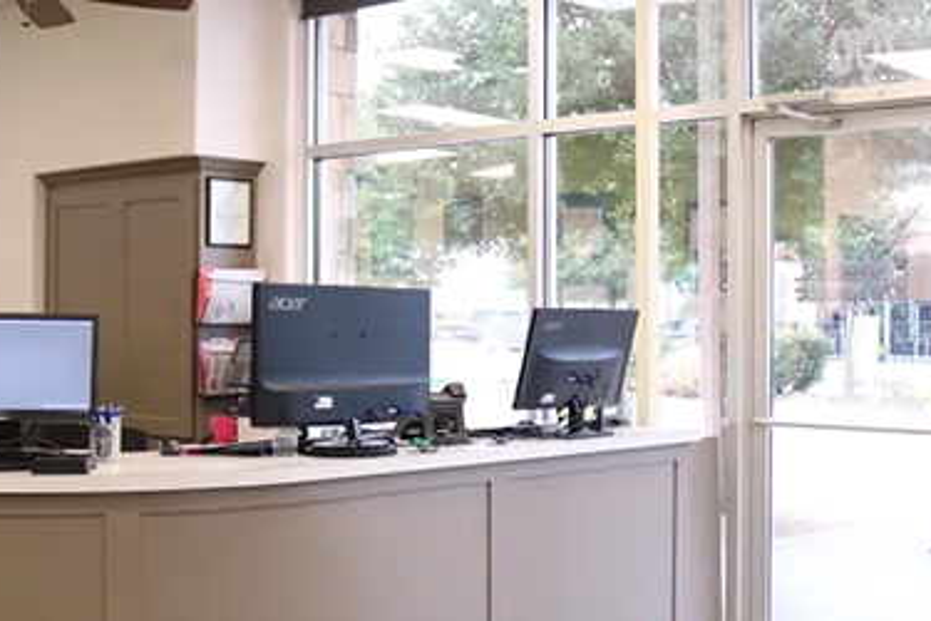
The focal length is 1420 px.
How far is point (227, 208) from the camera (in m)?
7.29
